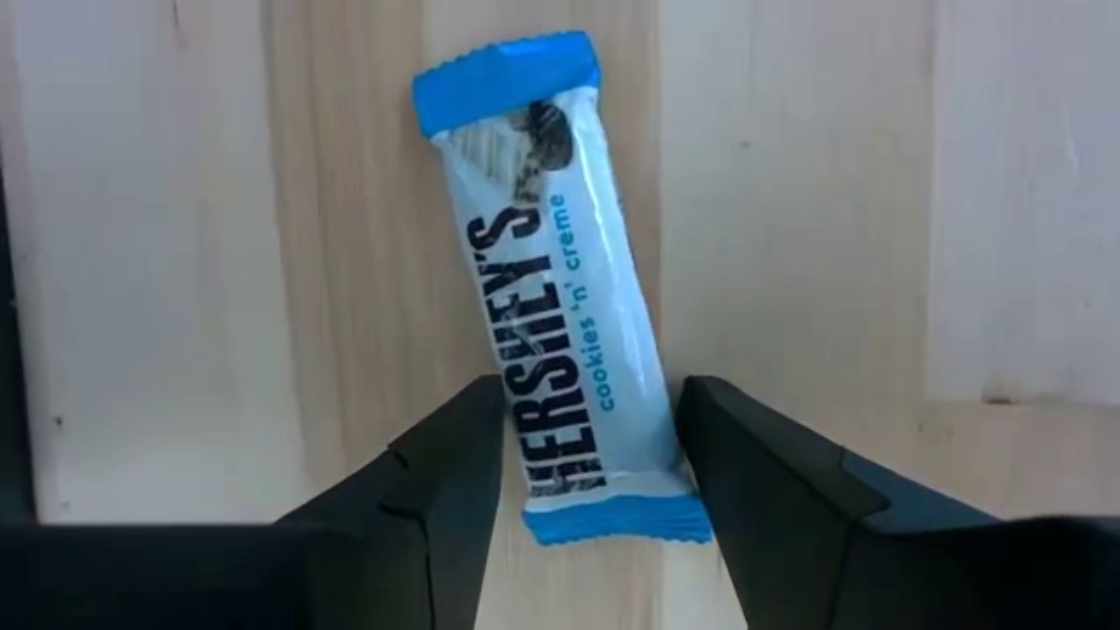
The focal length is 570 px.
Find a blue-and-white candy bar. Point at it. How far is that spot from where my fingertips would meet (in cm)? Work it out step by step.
Where the fingertips would meet: pixel (612, 407), depth ≈ 10.9 cm
Blue-and-white candy bar: pixel (552, 263), depth ≈ 9.7 cm
Ahead = object depth - fingertip depth = 9.7 - 10.9 = -1.2 cm
Right of the fingertips ≈ -1.1 cm
Down from the fingertips ≈ -2.6 cm
Total distance = √(ahead² + right² + down²) = √((-1.2)² + (-1.1)² + (-2.6)²) = 3.1 cm
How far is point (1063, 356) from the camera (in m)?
0.096
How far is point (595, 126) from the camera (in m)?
0.097
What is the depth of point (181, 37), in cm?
11.3
